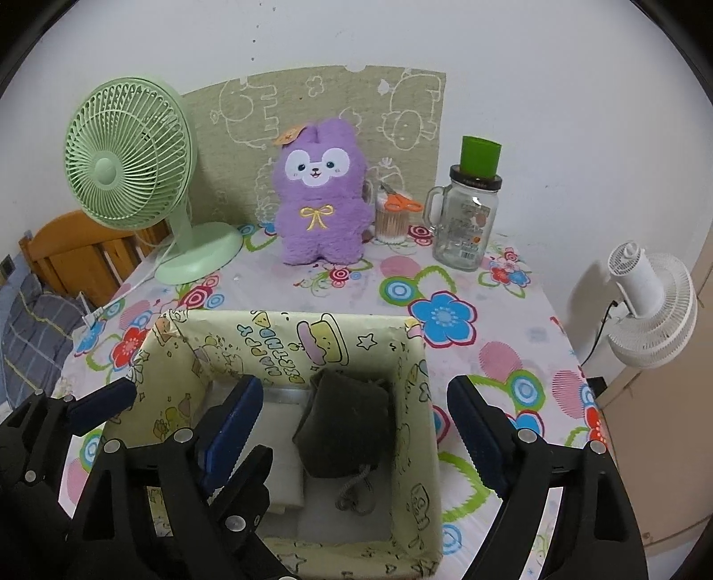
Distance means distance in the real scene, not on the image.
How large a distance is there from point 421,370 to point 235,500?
4.48 inches

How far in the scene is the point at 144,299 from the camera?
0.339 metres

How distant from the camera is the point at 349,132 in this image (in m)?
0.354

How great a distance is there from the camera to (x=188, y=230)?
0.378 meters

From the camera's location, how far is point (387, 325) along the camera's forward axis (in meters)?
0.177

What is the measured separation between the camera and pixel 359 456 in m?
0.154

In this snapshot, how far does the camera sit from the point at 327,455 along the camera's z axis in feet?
0.508

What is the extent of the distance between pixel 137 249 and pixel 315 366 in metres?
0.656

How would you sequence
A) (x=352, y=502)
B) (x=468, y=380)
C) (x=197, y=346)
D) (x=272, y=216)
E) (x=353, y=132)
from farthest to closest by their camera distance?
(x=272, y=216) > (x=353, y=132) > (x=197, y=346) > (x=352, y=502) > (x=468, y=380)

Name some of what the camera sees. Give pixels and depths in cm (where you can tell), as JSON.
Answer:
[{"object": "purple plush", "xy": [319, 209], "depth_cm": 34.3}, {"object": "white fan", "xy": [651, 307]}, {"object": "dark pouch", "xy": [346, 428], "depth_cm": 16.0}, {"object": "box", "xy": [415, 402], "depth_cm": 13.9}, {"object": "floral tablecloth", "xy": [446, 316], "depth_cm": 31.1}]

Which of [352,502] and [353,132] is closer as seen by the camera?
[352,502]

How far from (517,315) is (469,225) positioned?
133mm

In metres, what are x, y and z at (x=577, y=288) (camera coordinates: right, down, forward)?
(0.585, -0.044, 0.545)

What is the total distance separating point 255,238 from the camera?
451 millimetres

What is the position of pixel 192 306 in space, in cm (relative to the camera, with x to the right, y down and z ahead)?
(-22.0, 0.1, 32.7)

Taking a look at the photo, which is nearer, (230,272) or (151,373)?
(151,373)

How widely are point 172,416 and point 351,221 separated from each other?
0.310m

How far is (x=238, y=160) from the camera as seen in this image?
409 millimetres
